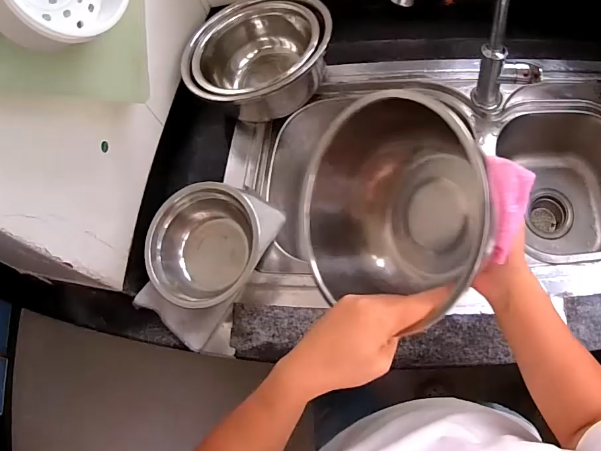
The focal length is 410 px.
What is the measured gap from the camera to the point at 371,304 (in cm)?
31.3

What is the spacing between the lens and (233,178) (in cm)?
69.0

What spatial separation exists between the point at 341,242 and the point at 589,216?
1.915 ft

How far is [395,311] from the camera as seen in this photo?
0.30 meters

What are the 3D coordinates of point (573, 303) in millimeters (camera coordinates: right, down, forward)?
(376, 126, 474)

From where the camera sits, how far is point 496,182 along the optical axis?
0.31 metres

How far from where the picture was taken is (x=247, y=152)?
0.71 m

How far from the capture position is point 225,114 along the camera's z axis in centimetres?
82.5

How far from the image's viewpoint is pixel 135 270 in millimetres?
617

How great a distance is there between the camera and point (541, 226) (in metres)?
0.75

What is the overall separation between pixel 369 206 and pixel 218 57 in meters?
0.46

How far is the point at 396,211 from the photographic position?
43.0cm

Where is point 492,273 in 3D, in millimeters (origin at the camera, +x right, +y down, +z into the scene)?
(173, 49, 343)

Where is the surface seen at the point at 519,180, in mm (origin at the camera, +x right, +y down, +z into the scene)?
(187, -35, 312)
